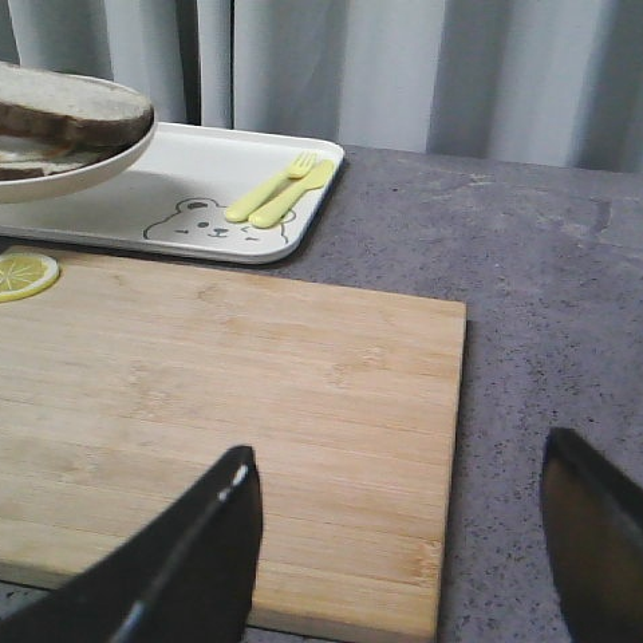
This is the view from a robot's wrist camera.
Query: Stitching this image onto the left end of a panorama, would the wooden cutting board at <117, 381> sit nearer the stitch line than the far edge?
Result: No.
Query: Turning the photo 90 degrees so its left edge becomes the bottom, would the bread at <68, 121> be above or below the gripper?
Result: Below.
